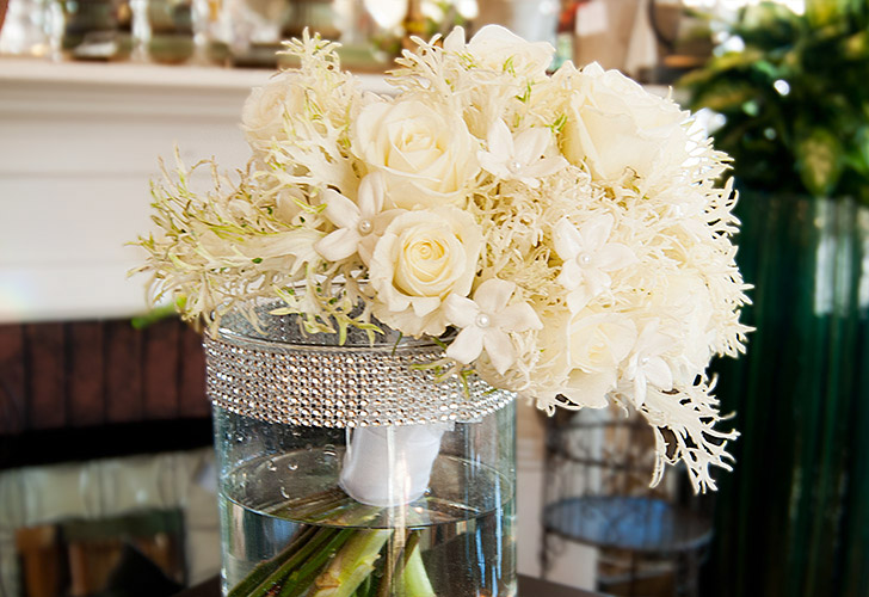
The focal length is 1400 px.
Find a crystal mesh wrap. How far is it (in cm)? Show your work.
Pixel: (336, 379)
Opposite edges: (207, 362), (512, 398)
Span in pixels = sqrt((512 - 207)^2 + (398 - 362)^2) = 307 px
Real span ≈ 14.5 cm
Distance = focal length * real span / span in pixels = 1400 * 14.5 / 307 = 66.1 cm
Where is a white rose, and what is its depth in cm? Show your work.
Pixel: (621, 127)
Opposite edges: (561, 75), (684, 161)
Span in pixels = sqrt((684 - 561)^2 + (161 - 75)^2) = 150 px
Real span ≈ 6.9 cm
Distance = focal length * real span / span in pixels = 1400 * 6.9 / 150 = 64.4 cm
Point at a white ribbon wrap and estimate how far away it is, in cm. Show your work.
Pixel: (390, 462)
Opposite edges: (343, 488), (447, 428)
Span in pixels = sqrt((447 - 343)^2 + (488 - 428)^2) = 120 px
Real span ≈ 5.9 cm
Distance = focal length * real span / span in pixels = 1400 * 5.9 / 120 = 68.8 cm
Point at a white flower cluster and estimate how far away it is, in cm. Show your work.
Pixel: (486, 227)
Opposite edges: (161, 189), (744, 294)
Span in pixels = sqrt((744 - 161)^2 + (294 - 189)^2) = 592 px
Real span ≈ 26.8 cm
Distance = focal length * real span / span in pixels = 1400 * 26.8 / 592 = 63.4 cm
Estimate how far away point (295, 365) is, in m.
0.659
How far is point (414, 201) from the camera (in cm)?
62.1
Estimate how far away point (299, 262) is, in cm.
61.9
